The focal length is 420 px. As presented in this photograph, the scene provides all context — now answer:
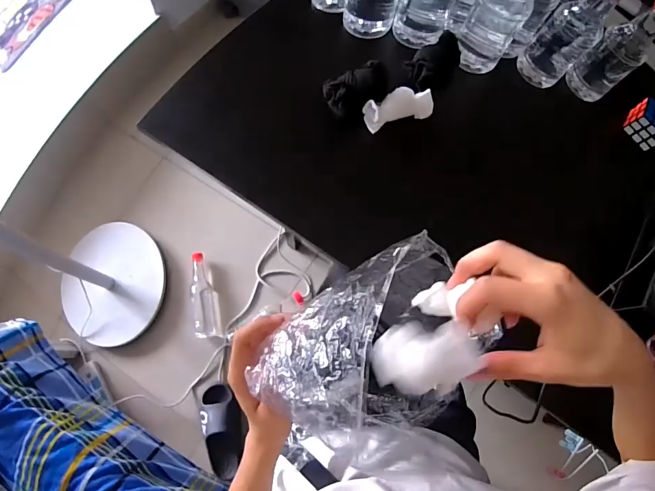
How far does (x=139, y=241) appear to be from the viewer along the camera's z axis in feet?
3.74

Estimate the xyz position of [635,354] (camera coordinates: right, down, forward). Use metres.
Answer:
(0.211, 0.067, 0.227)

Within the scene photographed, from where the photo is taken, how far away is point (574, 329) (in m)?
0.23

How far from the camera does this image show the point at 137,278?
43.61 inches

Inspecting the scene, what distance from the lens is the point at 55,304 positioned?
111.6cm

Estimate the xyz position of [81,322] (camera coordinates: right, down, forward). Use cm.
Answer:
(-74.1, 18.9, 109.1)

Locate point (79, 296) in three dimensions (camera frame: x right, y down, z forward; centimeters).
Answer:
(-73.6, 11.1, 108.7)

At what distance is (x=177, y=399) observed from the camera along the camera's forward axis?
1.07 metres

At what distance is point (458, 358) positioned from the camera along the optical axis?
0.802ft

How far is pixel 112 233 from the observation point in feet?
3.69

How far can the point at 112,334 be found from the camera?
1.08 metres

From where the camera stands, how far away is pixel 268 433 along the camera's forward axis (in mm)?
374
